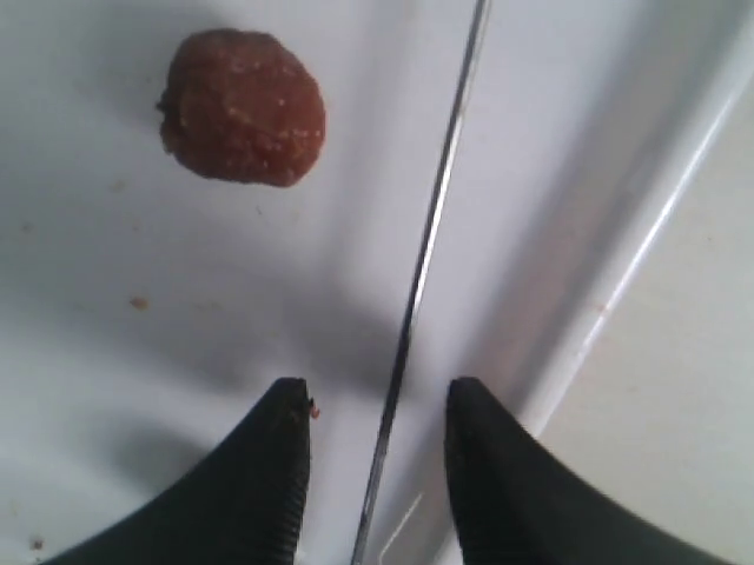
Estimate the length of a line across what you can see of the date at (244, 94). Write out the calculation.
Physical size ≈ 2.3 cm
Endpoints: (233, 182), (252, 32)
Size in pixels = sqrt((252 - 233)^2 + (182 - 32)^2) = 151 px
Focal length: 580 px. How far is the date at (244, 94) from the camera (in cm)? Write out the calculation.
Distance = focal length * physical size / size in pixels = 580 * 2.3 / 151 = 8.8 cm
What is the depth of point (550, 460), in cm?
8.6
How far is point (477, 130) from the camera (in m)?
0.113
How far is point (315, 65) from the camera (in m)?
0.110
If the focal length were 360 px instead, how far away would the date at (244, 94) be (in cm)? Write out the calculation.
Distance = focal length * physical size / size in pixels = 360 * 2.3 / 151 = 5.5 cm
